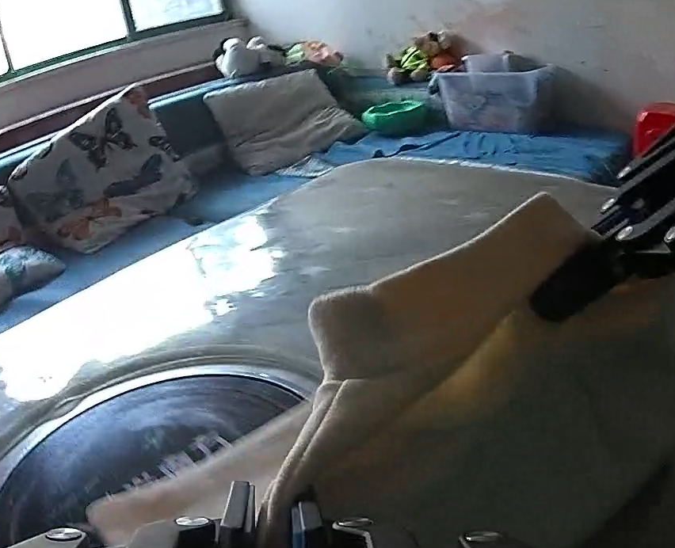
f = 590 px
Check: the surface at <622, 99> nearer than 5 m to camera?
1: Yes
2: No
1
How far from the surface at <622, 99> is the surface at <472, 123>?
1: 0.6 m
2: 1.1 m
1
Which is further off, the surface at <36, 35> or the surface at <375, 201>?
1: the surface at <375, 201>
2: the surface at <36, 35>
2
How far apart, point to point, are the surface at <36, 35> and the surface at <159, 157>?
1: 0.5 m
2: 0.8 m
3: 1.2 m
3
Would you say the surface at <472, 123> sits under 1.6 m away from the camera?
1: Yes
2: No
2
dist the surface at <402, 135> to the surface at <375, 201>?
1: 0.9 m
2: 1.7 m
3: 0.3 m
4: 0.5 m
2
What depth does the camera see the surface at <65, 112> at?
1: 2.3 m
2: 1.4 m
1
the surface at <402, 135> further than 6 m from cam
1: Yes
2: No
2
